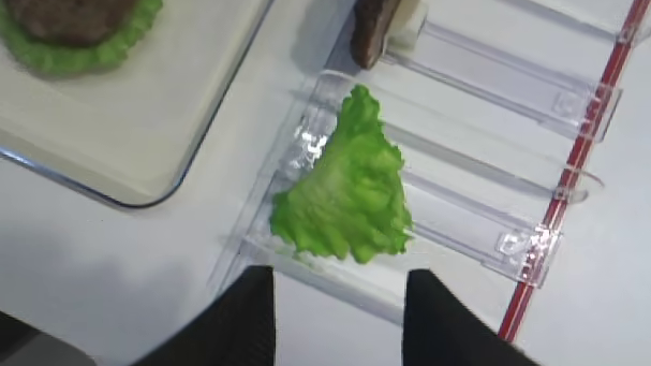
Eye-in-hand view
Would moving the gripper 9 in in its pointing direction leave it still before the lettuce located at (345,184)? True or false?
false
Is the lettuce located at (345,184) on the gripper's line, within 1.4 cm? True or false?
false
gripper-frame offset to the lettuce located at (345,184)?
right: 0.1 in, down: 1.2 in and forward: 5.9 in
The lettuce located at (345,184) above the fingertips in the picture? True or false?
true
